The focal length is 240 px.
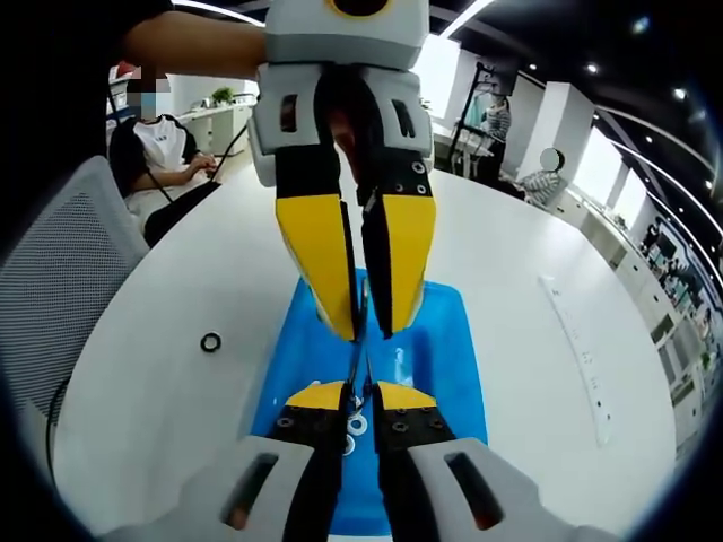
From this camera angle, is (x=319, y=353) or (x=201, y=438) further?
(x=319, y=353)

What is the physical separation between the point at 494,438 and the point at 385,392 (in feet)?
0.431

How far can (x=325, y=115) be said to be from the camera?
3.29 inches

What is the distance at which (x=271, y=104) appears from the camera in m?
0.075

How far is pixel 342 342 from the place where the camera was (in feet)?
0.614

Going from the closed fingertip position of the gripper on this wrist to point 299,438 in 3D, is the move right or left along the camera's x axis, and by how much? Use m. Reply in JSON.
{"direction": "left", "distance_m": 0.023}

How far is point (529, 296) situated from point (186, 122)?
3.010 metres

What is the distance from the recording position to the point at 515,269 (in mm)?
324

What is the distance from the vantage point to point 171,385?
124mm

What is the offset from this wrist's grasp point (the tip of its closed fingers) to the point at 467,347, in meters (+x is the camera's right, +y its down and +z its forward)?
(0.066, -0.014, 0.019)

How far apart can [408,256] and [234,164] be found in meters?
3.105

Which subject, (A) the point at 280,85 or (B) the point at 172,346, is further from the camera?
(B) the point at 172,346

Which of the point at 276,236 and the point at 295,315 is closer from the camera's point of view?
the point at 295,315

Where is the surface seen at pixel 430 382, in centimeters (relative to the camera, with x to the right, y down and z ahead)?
(5.3, 8.2, 16.7)

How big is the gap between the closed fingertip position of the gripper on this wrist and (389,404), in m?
0.041

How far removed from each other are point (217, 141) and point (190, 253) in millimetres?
3401

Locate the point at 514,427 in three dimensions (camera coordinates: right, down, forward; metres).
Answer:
(0.132, 0.131, 0.145)

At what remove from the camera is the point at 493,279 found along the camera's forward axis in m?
0.292

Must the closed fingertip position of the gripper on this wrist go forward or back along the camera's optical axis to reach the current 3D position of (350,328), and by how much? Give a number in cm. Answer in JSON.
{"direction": "back", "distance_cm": 5.0}

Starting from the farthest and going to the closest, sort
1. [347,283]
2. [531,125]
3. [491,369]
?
1. [531,125]
2. [491,369]
3. [347,283]

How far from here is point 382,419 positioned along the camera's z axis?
0.248 feet

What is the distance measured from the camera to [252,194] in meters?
0.347

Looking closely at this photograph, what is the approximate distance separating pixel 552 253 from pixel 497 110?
1.677 metres

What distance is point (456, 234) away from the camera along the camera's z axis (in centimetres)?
36.3

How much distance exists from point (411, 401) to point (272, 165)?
10.6 centimetres

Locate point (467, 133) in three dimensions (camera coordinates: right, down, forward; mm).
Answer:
(888, -1216, 1635)

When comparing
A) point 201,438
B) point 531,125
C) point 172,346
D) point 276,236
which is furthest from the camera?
point 531,125
